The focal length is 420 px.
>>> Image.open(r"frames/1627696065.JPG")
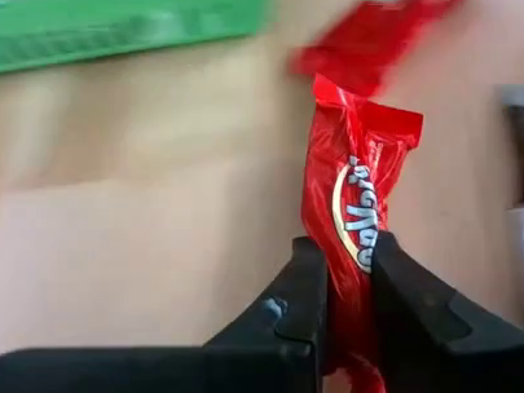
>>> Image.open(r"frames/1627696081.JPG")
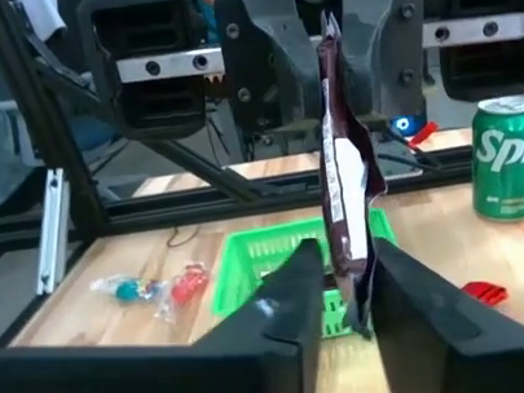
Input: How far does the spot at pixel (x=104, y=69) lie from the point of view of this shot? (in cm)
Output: About 17.5 cm
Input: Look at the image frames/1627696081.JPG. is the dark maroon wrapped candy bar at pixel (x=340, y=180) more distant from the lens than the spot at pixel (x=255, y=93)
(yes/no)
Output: No
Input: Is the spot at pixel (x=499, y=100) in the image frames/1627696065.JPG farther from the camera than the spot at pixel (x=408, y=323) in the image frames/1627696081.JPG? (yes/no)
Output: Yes
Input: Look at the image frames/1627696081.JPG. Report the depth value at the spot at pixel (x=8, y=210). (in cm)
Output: About 273.4 cm
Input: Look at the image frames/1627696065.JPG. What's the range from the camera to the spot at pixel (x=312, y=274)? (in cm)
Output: About 8.2 cm
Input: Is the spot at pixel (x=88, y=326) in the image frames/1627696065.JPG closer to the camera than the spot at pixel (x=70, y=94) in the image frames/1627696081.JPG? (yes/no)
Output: Yes
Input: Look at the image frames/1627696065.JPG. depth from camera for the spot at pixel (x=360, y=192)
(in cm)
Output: About 10.2 cm
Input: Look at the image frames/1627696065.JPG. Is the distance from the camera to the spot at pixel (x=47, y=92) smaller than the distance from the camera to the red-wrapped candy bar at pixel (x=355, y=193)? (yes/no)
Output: No
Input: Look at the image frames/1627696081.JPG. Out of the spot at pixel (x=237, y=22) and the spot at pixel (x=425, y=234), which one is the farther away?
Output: The spot at pixel (x=425, y=234)
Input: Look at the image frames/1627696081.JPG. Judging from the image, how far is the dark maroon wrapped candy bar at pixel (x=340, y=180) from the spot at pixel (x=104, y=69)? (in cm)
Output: About 11.9 cm
